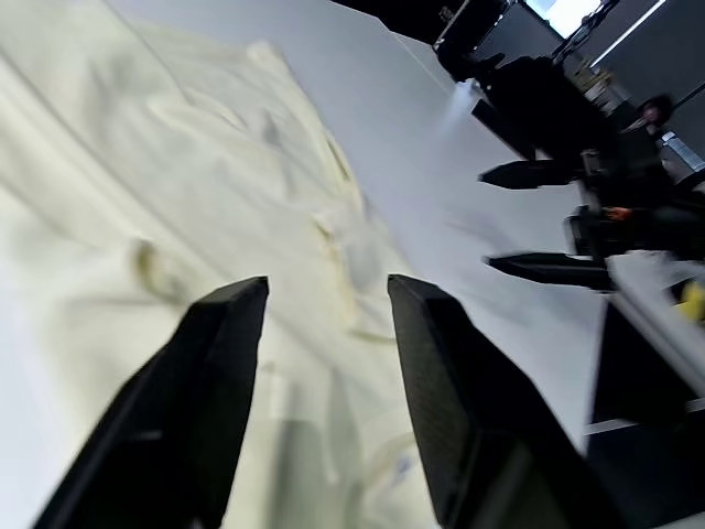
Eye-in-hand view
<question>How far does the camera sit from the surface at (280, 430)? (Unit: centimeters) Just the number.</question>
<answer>16.4</answer>
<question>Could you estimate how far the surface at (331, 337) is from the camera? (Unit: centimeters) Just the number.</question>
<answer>21.0</answer>
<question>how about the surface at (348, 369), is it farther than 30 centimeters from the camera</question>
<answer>No.</answer>
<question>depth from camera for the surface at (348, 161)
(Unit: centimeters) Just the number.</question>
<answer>34.9</answer>
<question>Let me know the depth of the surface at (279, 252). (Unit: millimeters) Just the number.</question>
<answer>231</answer>
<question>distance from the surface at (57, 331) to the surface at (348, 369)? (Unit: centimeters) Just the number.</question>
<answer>14.3</answer>
